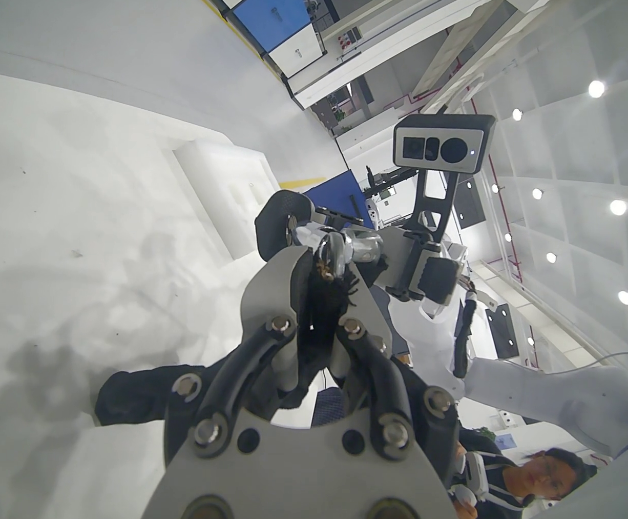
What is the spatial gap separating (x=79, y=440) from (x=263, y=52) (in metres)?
5.47

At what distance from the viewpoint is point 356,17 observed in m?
4.12

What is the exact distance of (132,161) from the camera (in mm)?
301

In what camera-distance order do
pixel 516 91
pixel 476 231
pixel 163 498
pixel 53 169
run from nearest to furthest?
pixel 163 498 < pixel 53 169 < pixel 516 91 < pixel 476 231

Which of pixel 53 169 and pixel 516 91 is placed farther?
pixel 516 91

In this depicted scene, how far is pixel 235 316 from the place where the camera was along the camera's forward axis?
1.210 feet

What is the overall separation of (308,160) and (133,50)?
348.6cm

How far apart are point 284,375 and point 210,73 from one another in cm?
300.5

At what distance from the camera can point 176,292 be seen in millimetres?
286

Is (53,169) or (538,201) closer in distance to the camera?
(53,169)

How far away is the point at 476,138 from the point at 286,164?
11.725 feet

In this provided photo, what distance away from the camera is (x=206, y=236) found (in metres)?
0.38

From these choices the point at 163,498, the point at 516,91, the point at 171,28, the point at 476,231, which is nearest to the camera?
the point at 163,498

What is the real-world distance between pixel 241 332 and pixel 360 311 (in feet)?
1.02

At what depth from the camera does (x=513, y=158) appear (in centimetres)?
570.8

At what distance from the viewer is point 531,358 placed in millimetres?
5989

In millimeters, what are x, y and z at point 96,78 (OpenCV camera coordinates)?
(-1060, -889, 1077)

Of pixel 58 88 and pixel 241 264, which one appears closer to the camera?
pixel 58 88

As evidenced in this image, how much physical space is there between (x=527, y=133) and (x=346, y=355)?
704.2cm

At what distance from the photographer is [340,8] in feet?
15.57

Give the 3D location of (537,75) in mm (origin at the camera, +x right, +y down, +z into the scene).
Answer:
(3981, -3278, 4179)

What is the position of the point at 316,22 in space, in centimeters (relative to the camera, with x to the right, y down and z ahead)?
(6.2, -450.4, 456.8)

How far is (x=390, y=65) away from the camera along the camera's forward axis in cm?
660.0
